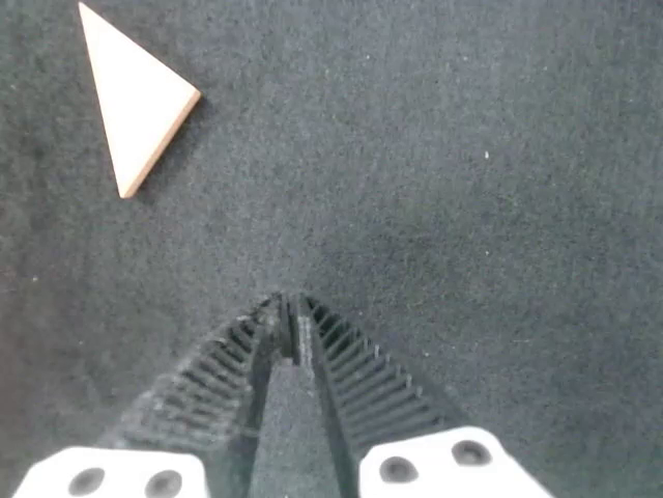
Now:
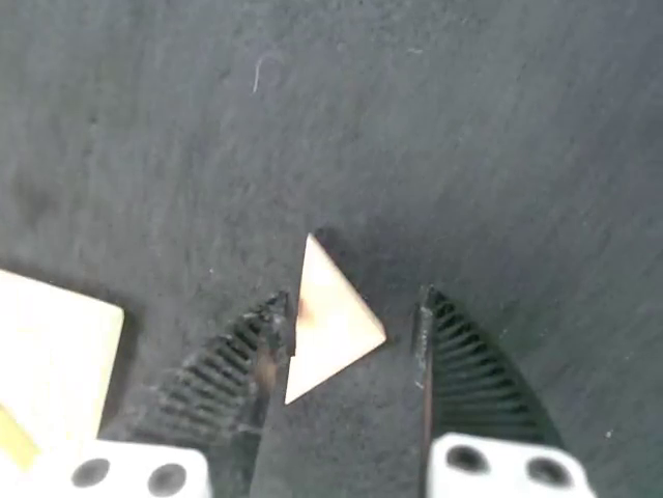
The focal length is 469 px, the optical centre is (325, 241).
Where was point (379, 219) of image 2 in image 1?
out of view
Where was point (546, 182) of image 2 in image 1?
out of view
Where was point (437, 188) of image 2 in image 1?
out of view
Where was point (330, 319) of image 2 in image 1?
[133, 82]
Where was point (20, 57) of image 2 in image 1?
out of view
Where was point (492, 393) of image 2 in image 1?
on the gripper
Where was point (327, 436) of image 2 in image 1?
[190, 243]
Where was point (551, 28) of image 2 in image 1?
out of view
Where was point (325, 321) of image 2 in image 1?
[129, 86]
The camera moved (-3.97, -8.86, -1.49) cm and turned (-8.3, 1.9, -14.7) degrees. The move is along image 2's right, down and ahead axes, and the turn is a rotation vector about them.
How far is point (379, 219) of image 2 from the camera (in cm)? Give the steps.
Same point in image 1: out of view, so can't triangulate
Estimated depth ≈ 12.4 cm
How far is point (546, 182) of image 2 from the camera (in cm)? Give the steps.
Same point in image 1: out of view, so can't triangulate
Estimated depth ≈ 12.2 cm
